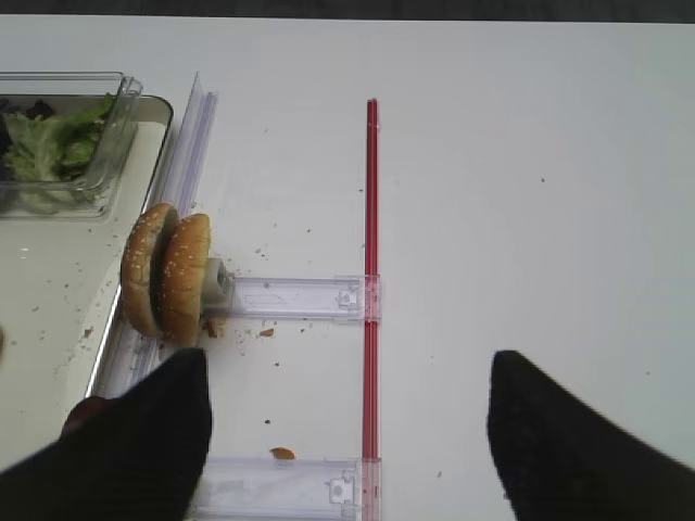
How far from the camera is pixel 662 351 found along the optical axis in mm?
388

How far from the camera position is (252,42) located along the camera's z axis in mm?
592

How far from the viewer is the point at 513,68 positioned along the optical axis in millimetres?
567

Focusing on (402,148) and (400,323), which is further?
(402,148)

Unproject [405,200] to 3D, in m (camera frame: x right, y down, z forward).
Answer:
(0.049, -0.039, 0.467)

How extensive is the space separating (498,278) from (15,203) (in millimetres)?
411

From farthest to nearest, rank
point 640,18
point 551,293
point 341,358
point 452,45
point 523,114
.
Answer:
1. point 640,18
2. point 452,45
3. point 523,114
4. point 551,293
5. point 341,358

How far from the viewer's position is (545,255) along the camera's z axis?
0.434m

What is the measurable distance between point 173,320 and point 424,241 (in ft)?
0.685

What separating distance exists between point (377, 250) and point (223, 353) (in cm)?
14.6

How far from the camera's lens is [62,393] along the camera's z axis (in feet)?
1.212

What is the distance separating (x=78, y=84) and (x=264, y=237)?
23.5 cm

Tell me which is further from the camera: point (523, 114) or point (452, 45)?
point (452, 45)

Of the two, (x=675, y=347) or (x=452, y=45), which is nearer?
(x=675, y=347)

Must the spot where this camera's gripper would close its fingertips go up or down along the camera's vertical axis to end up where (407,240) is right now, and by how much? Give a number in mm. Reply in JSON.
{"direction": "up", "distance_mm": 36}

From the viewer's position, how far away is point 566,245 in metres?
0.439

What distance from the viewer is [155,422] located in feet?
0.297

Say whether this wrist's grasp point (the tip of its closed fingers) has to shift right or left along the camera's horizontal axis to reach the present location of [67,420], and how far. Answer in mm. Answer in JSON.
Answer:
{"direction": "left", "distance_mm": 155}

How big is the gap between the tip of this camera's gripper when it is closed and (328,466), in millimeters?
251

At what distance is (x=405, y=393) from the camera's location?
1.216 ft

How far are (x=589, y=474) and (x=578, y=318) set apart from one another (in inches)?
14.06

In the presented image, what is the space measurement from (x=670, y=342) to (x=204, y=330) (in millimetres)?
344

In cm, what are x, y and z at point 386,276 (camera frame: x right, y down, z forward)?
(2.8, 2.6, 42.3)

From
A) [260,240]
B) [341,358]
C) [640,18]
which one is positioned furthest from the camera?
[640,18]

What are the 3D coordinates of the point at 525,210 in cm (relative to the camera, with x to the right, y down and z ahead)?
(15.1, -3.0, 46.1)

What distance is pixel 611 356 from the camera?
0.386 m

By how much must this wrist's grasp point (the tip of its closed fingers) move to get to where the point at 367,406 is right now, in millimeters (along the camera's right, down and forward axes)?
(12, 79, 246)
